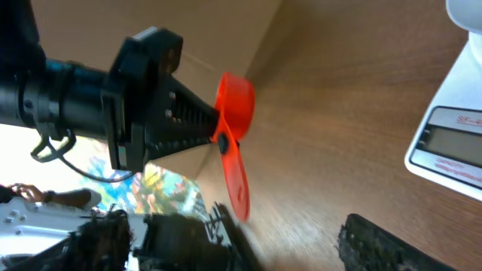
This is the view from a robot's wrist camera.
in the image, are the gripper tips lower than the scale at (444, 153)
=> Yes.
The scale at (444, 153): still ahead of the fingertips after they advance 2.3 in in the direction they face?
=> yes
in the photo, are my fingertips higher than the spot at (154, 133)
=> No.
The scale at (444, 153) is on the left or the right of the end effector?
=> That's right.
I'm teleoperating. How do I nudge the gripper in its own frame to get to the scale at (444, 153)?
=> Shift 6.6 in to the right, 1.0 in down and 4.1 in forward.
